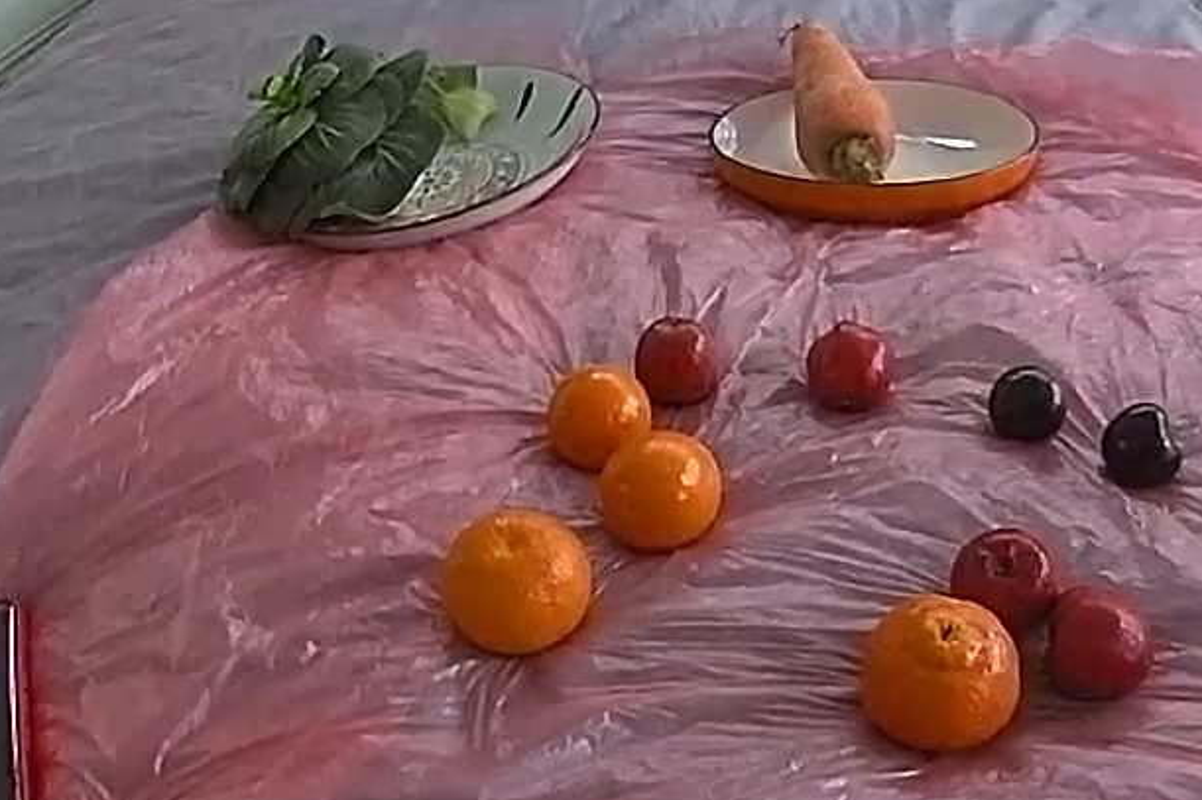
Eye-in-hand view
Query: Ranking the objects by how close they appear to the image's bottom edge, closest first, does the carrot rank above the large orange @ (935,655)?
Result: No
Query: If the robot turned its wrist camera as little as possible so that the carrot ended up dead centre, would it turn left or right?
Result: Right
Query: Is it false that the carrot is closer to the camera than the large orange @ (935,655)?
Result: Yes
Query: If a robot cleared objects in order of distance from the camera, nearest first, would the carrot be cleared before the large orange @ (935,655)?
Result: No
